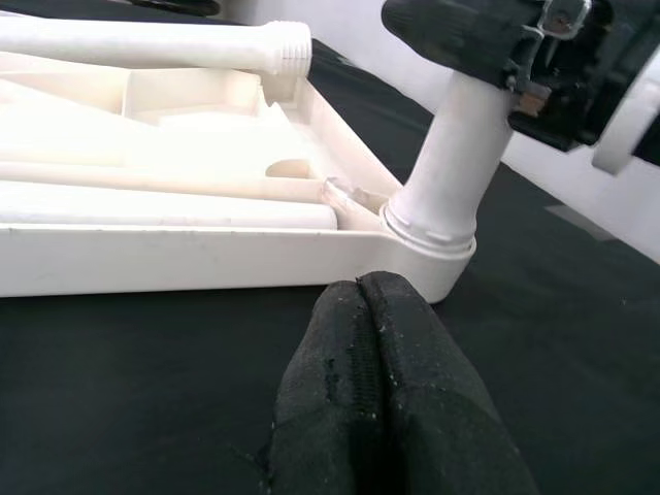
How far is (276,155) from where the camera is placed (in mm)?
267

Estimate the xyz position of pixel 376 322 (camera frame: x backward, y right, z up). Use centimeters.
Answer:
(-7.4, 0.7, -1.3)

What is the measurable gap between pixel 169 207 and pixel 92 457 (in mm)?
108

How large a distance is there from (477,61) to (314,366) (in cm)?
14.6

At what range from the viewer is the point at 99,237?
181 millimetres

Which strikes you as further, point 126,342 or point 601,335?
point 601,335

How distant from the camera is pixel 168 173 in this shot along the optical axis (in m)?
0.229

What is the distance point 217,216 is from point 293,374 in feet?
0.512

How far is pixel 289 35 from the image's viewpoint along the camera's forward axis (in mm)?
430

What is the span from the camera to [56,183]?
0.214 metres

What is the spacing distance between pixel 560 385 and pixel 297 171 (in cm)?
19.2

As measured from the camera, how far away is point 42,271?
7.25 inches

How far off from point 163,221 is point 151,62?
0.875 ft

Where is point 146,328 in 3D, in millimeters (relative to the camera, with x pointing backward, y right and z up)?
(-192, -84, -36)

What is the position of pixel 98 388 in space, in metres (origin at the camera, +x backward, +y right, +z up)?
(-0.166, -0.092, -0.054)

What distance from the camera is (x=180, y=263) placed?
0.200 metres

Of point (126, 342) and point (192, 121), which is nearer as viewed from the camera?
point (126, 342)

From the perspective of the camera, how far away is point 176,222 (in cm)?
20.2

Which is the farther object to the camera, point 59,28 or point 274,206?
point 59,28

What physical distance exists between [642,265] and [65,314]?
43.6 cm

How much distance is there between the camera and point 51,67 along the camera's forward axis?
338mm

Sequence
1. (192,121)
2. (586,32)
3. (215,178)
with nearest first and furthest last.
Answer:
(586,32) < (215,178) < (192,121)

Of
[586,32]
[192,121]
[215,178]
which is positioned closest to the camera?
[586,32]
